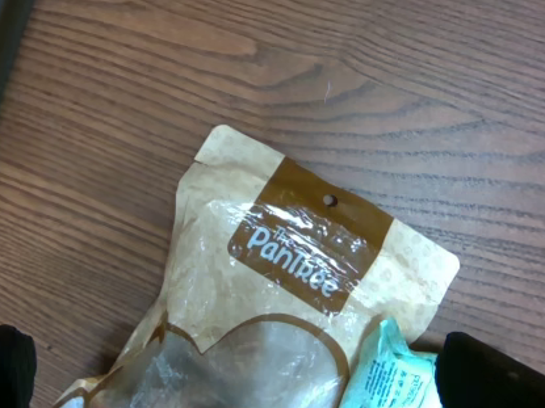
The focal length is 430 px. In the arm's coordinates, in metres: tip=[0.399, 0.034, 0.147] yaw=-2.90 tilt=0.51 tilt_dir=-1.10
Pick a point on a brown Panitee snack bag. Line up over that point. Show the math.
Brown Panitee snack bag: pixel (298, 265)
Going straight down, the gripper lands at: (261, 275)
Gap right in the image: about 0.020 m
Gap up in the image: about 0.004 m
Image right, in the arm's axes = (cos(yaw), sin(yaw)) = (cos(-2.90), sin(-2.90)) = (-0.971, -0.239)
Image up, in the arm's axes = (-sin(yaw), cos(yaw)) = (0.239, -0.971)
Move = gap right * image right + gap up * image up = 0.020 * (-0.971, -0.239) + 0.004 * (0.239, -0.971) = (-0.018, -0.009) m
New position = tip + move = (0.399, 0.034) + (-0.018, -0.009) = (0.381, 0.025) m
Distance to move = sqrt((-0.018)^2 + (-0.009)^2) = 0.02012 m
Already lined up (within 0.02 m)? 0.02012 >= 0.02, so no
